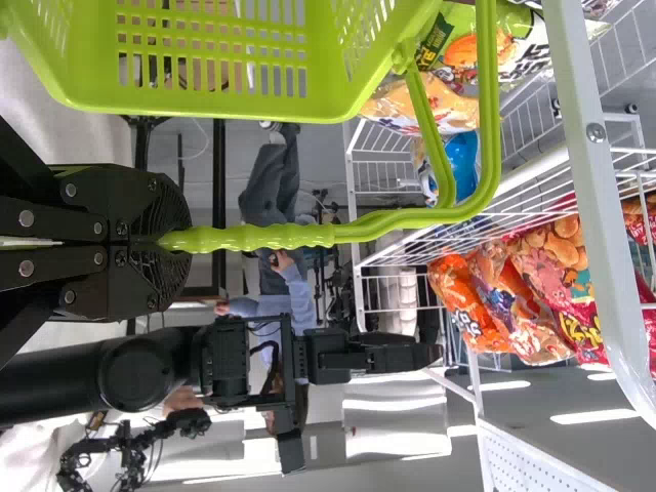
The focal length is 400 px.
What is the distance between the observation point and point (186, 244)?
6.51 inches

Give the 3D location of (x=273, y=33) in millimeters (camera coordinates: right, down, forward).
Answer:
(-47, -183, 351)

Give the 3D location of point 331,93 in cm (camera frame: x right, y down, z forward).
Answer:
(0.4, -12.1, 32.8)

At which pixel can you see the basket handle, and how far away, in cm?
(297,236), 17.6 cm

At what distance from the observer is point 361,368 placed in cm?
40.1

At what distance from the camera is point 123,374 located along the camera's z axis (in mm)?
380

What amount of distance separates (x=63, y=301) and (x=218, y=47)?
28.8cm

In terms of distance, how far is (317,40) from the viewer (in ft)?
1.11

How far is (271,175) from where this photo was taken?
172.9 centimetres

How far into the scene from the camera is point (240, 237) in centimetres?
16.7

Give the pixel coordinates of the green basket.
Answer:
(205, 108)

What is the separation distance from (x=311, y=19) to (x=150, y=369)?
0.35m

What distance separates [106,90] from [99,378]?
0.859 ft

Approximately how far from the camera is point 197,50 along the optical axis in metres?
0.34

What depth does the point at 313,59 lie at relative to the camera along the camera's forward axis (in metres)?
0.34
